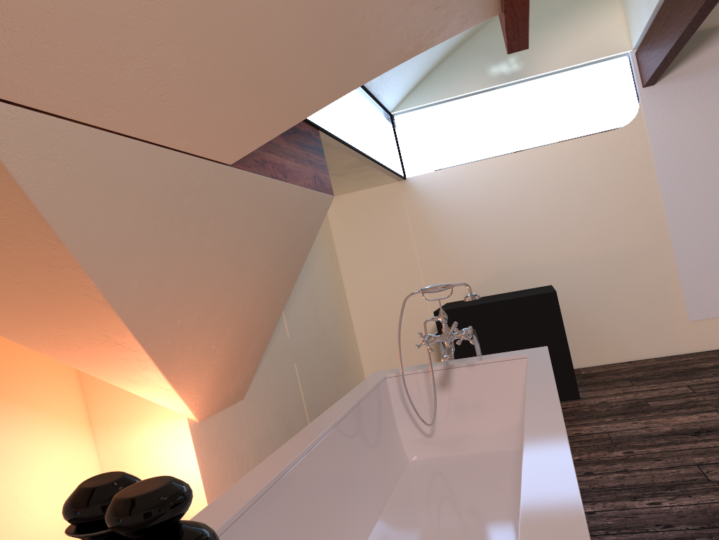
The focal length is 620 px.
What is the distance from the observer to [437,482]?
7.72ft

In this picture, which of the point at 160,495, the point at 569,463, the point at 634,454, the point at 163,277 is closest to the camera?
the point at 160,495

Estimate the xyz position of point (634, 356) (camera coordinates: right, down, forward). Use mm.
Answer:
(2317, 521, 5245)

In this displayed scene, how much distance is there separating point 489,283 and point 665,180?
164 centimetres

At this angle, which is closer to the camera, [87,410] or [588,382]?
[87,410]

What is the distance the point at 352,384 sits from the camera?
5482mm

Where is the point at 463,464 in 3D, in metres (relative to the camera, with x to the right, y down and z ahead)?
(0.42, 0.68, 2.50)

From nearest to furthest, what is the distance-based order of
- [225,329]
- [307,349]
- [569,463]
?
[569,463]
[225,329]
[307,349]

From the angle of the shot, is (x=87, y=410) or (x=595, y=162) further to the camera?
(x=595, y=162)

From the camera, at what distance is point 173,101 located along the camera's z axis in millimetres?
1602

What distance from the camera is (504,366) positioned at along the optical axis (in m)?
2.65

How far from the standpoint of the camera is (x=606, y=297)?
17.2 ft

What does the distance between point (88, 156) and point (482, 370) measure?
1.80m

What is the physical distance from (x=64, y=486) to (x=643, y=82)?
4.98 m

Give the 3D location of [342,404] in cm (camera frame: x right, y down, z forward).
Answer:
(-6, 40, 228)

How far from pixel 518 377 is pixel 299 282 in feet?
8.06

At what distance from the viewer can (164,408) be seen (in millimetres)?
2994

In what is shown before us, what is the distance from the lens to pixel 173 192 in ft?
6.19

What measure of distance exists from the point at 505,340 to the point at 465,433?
186 centimetres

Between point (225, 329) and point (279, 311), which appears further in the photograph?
point (279, 311)

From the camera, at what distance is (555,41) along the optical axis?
5270 mm

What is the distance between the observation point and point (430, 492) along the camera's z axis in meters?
2.27

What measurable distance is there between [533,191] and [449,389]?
3.14 meters
